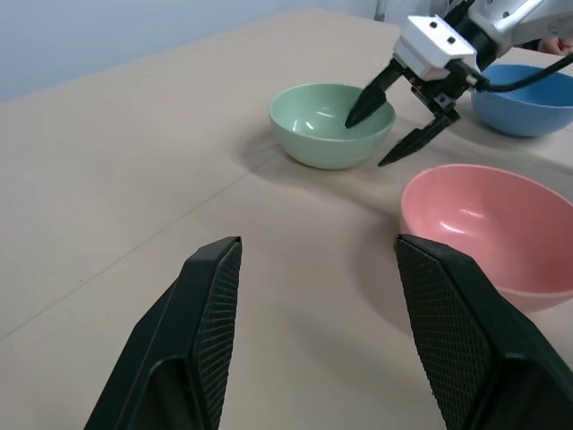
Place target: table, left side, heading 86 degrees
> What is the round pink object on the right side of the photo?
It is a pink bowl.
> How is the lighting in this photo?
The scene is evenly and brightly lit, with soft shadows on the table.
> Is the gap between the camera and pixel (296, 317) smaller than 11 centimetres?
No
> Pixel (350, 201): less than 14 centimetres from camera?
No
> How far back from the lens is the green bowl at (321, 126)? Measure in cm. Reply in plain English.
About 42.3 centimetres.
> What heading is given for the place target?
The heading given is 86 degrees.
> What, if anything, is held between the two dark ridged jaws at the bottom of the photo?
Nothing is held between them; the space between the jaws is empty.
